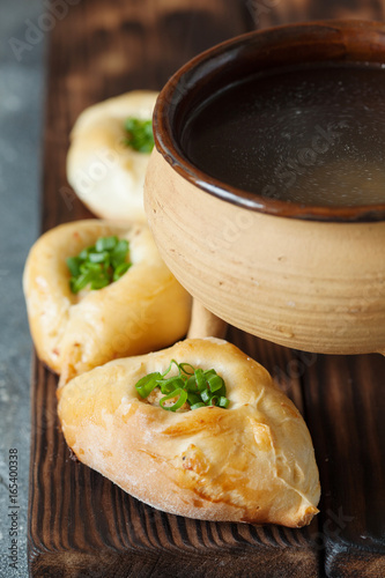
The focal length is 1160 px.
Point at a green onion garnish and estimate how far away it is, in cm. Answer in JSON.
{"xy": [186, 387], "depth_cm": 41.8}
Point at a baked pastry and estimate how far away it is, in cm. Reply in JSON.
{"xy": [199, 439], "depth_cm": 39.9}
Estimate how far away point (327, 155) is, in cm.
40.8
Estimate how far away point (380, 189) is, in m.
0.392
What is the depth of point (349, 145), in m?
0.413
